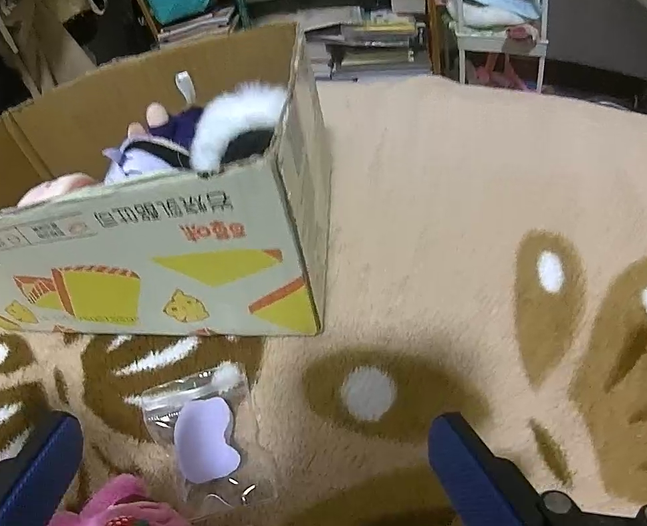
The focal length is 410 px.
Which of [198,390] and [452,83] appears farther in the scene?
[452,83]

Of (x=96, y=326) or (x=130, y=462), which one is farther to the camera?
(x=96, y=326)

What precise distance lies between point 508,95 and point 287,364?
32.3 centimetres

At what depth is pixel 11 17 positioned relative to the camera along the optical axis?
64.6 centimetres

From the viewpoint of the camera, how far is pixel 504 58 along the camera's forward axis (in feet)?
3.221

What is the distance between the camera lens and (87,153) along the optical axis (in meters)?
0.285

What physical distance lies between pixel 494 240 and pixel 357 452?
5.77 inches

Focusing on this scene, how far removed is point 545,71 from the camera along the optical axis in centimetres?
105.2

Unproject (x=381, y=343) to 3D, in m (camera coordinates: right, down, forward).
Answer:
(0.030, 0.040, 0.208)

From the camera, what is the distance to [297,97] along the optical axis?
16.4 cm

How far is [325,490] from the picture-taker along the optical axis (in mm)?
167

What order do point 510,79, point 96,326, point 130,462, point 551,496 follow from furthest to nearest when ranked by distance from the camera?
1. point 510,79
2. point 96,326
3. point 130,462
4. point 551,496

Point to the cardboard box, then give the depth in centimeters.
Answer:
(158, 268), 16.9 centimeters

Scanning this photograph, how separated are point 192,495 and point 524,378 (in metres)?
0.174

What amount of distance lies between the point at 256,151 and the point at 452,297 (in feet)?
0.416

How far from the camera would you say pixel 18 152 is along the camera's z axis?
0.858 ft

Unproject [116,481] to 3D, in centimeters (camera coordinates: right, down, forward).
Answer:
(-9.6, 10.5, 15.9)

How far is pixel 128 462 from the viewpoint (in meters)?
0.183
